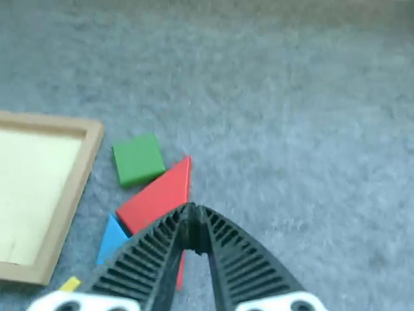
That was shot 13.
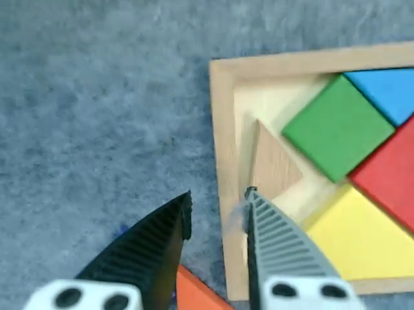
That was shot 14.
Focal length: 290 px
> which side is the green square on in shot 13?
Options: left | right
left
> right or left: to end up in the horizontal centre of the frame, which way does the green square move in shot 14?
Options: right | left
left
